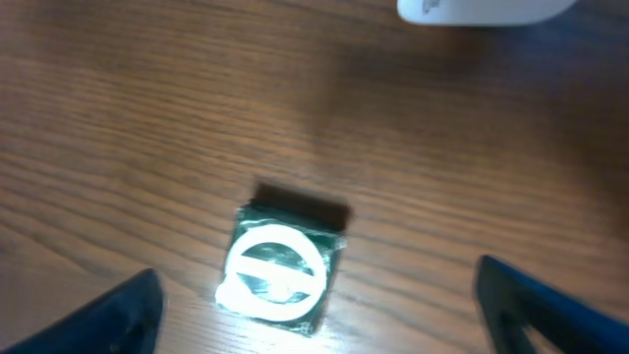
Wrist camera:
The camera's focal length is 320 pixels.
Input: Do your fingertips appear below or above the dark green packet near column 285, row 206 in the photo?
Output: Below
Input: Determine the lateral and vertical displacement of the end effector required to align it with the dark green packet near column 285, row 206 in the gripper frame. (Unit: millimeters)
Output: 17 mm to the left / 31 mm down
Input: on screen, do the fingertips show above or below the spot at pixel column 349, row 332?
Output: Above
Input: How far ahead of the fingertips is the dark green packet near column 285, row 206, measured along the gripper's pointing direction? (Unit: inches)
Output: Approx. 4.1 in
